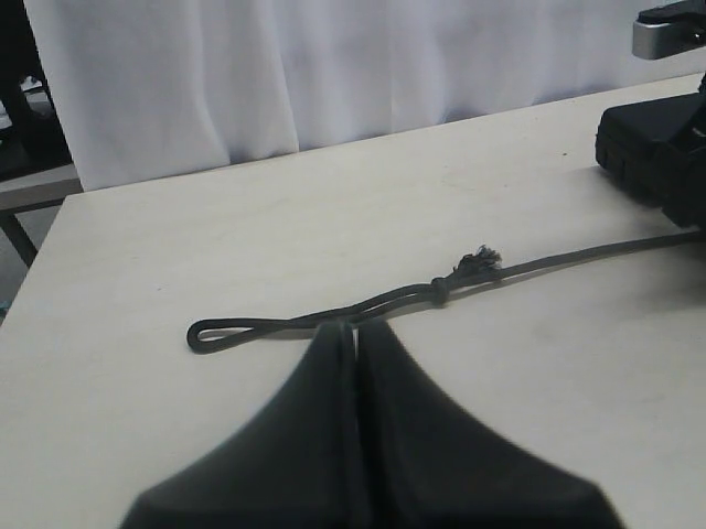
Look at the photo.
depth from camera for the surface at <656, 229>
Close to 45.7 cm.
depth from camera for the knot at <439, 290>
Close to 41.2 cm.
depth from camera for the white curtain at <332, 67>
Close to 64.9 cm.
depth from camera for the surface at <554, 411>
Close to 31.9 cm.
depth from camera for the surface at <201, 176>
Close to 66.0 cm.
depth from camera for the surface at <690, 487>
Close to 27.1 cm.
